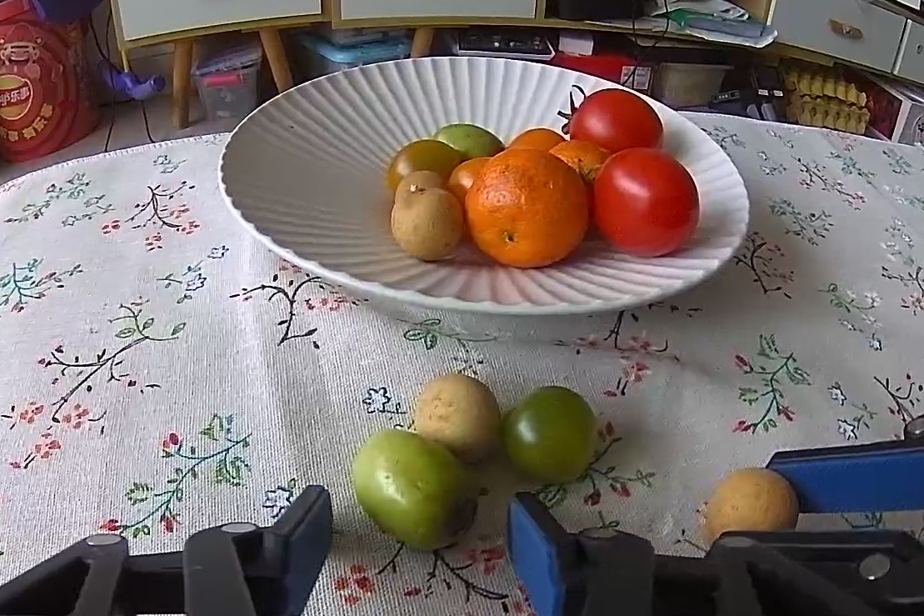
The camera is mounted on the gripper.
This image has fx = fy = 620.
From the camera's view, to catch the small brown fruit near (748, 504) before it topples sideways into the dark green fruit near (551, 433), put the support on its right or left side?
left
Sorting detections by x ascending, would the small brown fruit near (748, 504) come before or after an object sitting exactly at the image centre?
after
